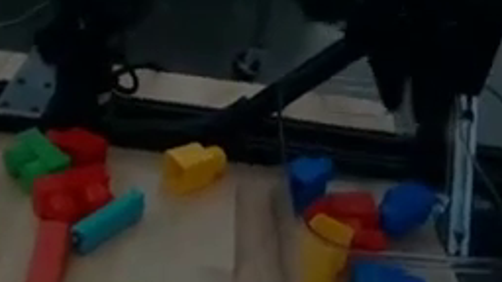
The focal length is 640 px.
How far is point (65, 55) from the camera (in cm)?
59.3
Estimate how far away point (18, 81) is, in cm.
66.7
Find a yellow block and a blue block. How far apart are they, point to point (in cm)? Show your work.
Yellow block: pixel (193, 161), depth ≈ 58.4 cm
Blue block: pixel (118, 216), depth ≈ 52.8 cm
Gap in the image plane ≈ 7.7 cm
Depth gap = 58.4 - 52.8 = 5.6 cm
Straight-line distance = √(gap in the image plane² + depth gap²) = √(7.7² + 5.6²) = 9.5 cm
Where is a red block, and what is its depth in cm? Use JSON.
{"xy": [50, 257], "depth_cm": 48.4}
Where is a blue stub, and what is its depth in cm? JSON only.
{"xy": [310, 171], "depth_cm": 58.7}
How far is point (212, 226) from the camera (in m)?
0.564
